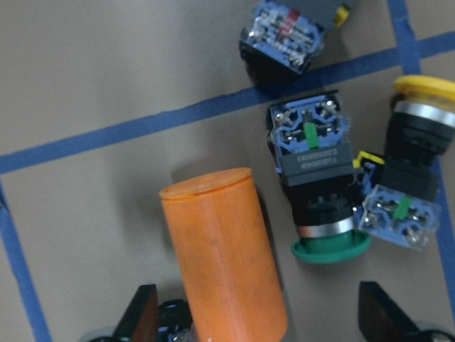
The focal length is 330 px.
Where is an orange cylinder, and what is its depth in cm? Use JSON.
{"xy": [212, 209], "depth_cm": 13.6}
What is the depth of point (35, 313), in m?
0.19
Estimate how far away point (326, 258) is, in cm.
15.4
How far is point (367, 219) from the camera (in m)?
0.15
